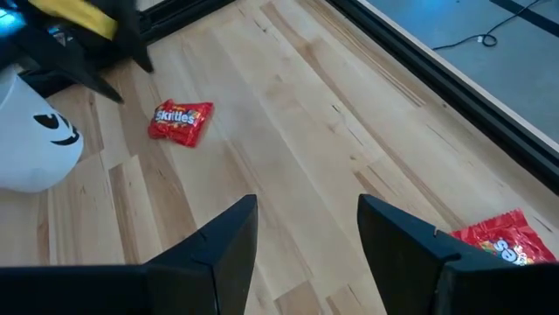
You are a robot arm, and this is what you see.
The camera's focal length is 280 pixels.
If a crop mistakenly cut the red packet at (503,235) out of the photo, which half was kept, left or right? Format: JSON -> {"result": "left"}
Subtracting the camera distance of the red candy at (179,118) from that of the red packet at (503,235), is the result negative or positive? Format: JSON -> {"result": "negative"}
A curtain is lowered over the photo from its top edge. Which of the red packet at (503,235) or the red candy at (179,118) gets covered first? Format: JSON -> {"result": "the red candy"}
Which side edge of the image does the red packet at (503,235) manage to be nearer to than the red candy at (179,118), left or right? Format: JSON -> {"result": "right"}
To tow the red candy at (179,118) closer to the centre of the photo, which side of it should the rope be tied to, left or right? Format: JSON -> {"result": "right"}
